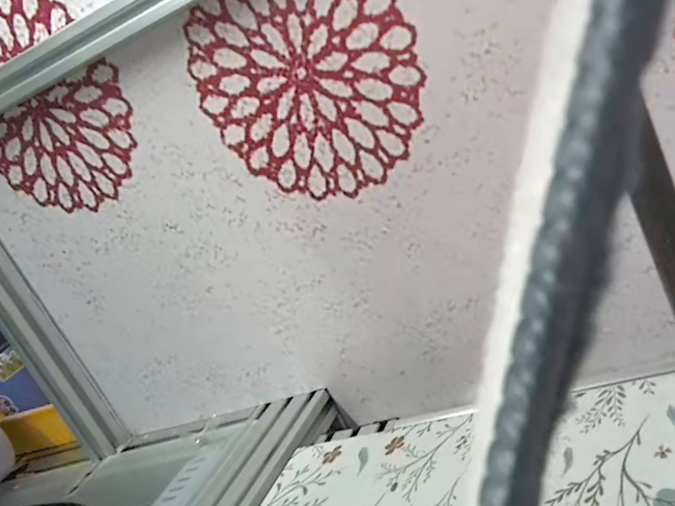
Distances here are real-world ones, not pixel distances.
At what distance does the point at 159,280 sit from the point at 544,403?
713 millimetres

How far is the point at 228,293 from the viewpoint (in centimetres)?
71.9

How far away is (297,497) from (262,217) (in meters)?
0.227

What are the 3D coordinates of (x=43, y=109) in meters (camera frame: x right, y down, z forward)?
(-0.262, -0.127, 0.711)

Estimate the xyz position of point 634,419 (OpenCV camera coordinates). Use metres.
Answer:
(0.197, 0.103, 0.436)

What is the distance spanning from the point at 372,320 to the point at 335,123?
0.586 feet

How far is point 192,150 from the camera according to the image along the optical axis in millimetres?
657

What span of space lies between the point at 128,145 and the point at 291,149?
0.168 meters

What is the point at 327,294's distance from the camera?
0.666 m

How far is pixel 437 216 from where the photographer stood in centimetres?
57.7

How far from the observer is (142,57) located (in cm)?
63.3

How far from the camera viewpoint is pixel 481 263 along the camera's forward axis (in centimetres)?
57.8

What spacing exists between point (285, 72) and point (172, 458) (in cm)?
39.9

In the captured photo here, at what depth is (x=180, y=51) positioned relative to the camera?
613mm

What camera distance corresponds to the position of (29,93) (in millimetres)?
669

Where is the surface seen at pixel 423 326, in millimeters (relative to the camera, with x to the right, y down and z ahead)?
(83, 61, 634)

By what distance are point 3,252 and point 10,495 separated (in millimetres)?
283

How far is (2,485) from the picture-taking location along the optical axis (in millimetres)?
970
